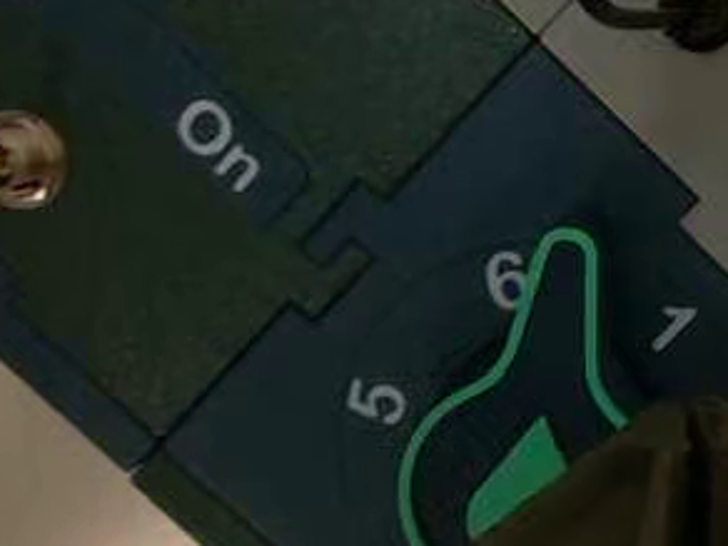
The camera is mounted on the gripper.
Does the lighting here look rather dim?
Yes, the scene looks fairly dark.
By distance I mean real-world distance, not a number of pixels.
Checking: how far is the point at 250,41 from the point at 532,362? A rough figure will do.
Around 7 cm.
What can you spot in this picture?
There's a dark panel with pale lettering and numbers, a green-outlined dial, a shiny copper-coloured round piece, a bit of dark cable-like material and a pale surface behind.
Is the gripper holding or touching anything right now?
A brownish part at the lower right, probably the gripper, covers part of the dial, but it isn't clear whether it's actually gripping it.
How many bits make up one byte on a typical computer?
Eight bits
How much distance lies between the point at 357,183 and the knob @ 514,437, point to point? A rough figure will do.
Around 5 cm.
